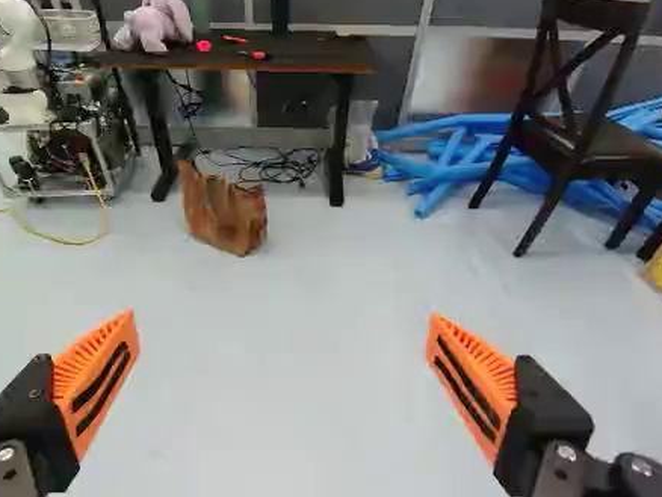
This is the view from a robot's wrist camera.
Operator: Check whether the width of the brown bag is under 70 cm.
Robot: Yes
Operator: How much distance separates the camera from the blue tubes (cm)?
Robot: The depth of the blue tubes is 178 cm.
Operator: Estimate how far from the lens the desk is. Use cm.
Robot: Judging by eye, the desk is 138 cm from the camera.
